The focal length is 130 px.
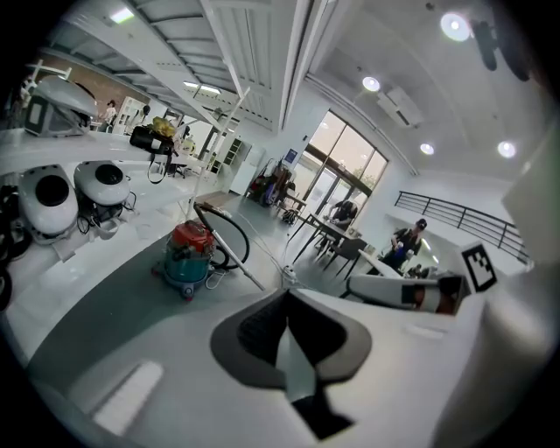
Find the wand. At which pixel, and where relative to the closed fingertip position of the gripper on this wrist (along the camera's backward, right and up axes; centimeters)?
(235, 258), offset (-77.6, -34.6, -19.4)

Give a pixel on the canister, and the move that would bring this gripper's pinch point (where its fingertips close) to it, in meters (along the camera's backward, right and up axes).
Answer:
(188, 259), offset (-0.536, -0.551, -0.152)

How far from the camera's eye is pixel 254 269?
53.37 inches

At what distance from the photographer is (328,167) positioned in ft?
16.10

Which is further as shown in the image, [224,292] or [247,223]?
[247,223]

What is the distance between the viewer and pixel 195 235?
684 mm

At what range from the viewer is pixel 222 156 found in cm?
377.5

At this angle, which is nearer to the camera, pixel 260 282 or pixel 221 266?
pixel 221 266

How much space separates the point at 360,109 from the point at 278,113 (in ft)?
10.23

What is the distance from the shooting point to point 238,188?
4.09 metres

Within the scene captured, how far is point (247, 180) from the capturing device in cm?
406.1

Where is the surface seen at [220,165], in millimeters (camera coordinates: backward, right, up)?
(-3847, -2033, 1883)

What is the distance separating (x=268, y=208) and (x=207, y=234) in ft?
11.86

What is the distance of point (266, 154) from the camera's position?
421.5cm

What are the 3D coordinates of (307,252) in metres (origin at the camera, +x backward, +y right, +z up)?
(-2.611, 0.485, -0.584)

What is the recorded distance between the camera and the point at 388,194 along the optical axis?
201.88 inches

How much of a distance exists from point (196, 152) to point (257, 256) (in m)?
4.91

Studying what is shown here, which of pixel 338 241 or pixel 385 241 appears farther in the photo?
pixel 385 241

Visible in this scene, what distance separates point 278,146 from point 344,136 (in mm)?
2825
